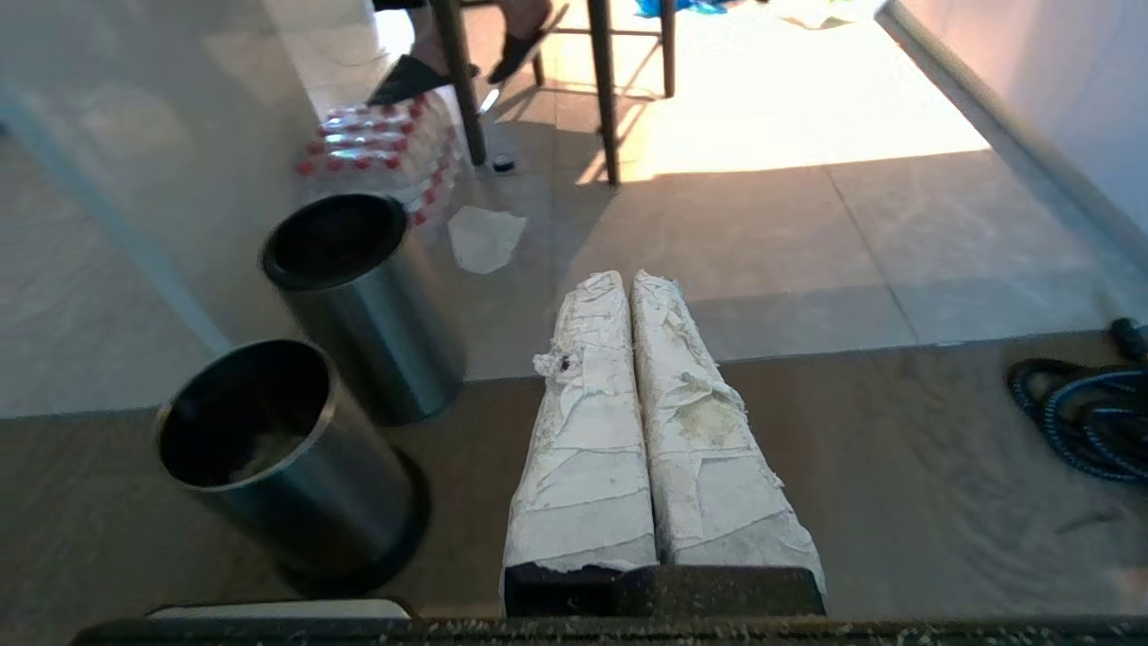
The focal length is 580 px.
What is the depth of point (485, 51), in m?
1.91
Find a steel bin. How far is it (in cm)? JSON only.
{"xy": [296, 510], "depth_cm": 63.5}
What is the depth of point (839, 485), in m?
0.83
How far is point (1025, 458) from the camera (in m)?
0.84
